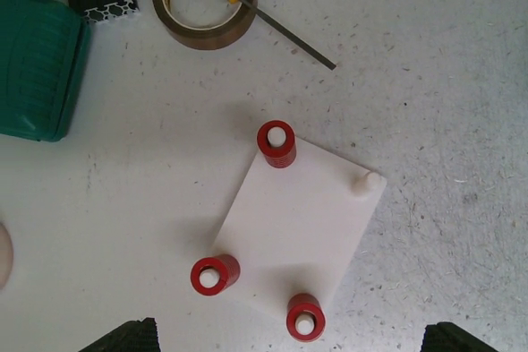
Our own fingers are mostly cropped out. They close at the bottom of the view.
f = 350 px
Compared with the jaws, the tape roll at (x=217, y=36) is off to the left.
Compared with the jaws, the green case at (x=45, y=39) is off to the left.
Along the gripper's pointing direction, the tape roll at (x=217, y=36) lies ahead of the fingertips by 29.7 centimetres.
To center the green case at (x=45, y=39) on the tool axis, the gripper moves 22.1 centimetres to the left and 8.3 centimetres up.
